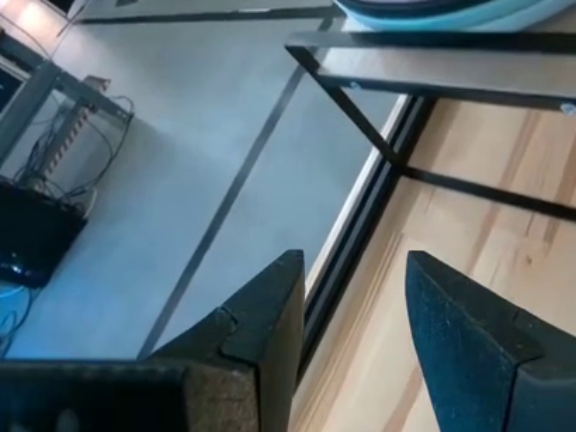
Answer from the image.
**In the gripper's frame of reference, is the black plate at (454, 3) up or down from the jaws' axis, and how much (inches)?**
2.6 inches up

**Along the approach axis only, how far from the fingertips to the black plate at (454, 3) (inches)?**
4.8 inches

**left or right for the black plate at (454, 3)**
right

